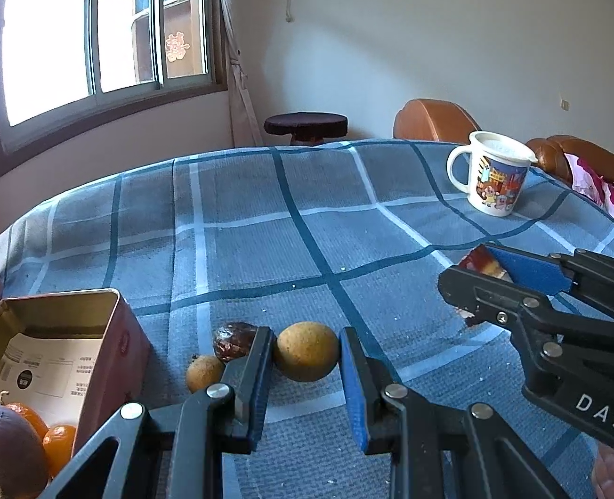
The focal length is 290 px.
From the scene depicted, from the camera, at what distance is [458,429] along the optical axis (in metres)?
0.061

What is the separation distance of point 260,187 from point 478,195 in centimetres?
29.1

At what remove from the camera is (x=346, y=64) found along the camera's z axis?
2.043 meters

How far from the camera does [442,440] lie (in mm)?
60

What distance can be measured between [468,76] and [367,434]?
266.9 centimetres

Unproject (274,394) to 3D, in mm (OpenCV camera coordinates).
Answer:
(-18, 83, 151)

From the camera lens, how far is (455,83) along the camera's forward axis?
189.4 cm

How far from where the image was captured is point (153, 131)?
137.7 cm

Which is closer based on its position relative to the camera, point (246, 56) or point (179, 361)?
point (179, 361)

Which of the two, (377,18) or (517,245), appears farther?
(377,18)

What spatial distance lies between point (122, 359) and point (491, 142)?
469mm

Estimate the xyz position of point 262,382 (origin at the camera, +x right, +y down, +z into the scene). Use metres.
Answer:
(-0.014, 0.043, 0.085)

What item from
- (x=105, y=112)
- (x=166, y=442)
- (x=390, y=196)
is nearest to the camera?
(x=166, y=442)

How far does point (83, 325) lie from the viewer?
170mm

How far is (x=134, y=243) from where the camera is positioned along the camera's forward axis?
10.75 inches

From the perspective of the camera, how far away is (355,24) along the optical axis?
71.25 inches

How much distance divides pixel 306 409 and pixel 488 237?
28.0cm
